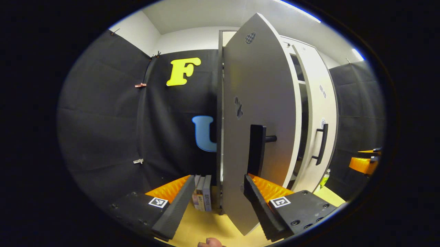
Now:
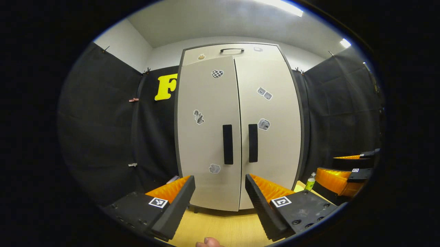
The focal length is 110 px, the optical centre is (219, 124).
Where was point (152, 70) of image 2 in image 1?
[163, 54]
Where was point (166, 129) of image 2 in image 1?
[180, 119]
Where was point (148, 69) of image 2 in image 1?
[159, 53]
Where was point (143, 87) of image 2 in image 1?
[152, 71]
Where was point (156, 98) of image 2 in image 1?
[168, 83]
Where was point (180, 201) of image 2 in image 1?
on the gripper
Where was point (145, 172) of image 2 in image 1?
[152, 168]
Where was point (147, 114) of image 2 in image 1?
[156, 101]
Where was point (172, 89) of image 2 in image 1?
[188, 74]
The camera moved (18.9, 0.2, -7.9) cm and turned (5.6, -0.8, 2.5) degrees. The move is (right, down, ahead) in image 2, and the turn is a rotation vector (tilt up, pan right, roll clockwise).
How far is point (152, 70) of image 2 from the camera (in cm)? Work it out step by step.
In image 1: (163, 54)
Lens distortion: too large to triangulate
Depth by eye: about 101.9 cm
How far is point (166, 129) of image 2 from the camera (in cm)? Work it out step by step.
In image 1: (180, 119)
Lens distortion: too large to triangulate
Depth by eye: about 98.6 cm
